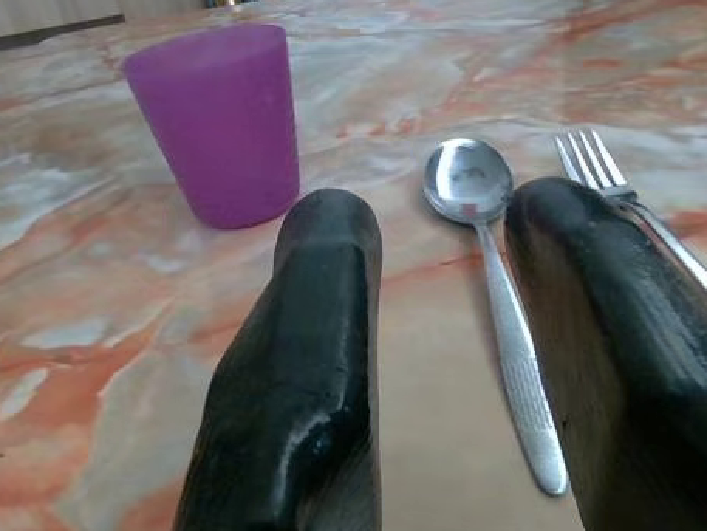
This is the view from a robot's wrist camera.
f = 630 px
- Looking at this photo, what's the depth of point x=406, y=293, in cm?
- 22.9 centimeters.
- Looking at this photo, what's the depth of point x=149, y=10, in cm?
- 100.2 centimeters.
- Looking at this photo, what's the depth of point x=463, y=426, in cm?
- 17.4 centimeters.
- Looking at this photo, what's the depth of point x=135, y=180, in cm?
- 37.7 centimeters.
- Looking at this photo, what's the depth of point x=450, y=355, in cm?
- 19.9 centimeters.
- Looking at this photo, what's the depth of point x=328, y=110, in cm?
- 42.4 centimeters.
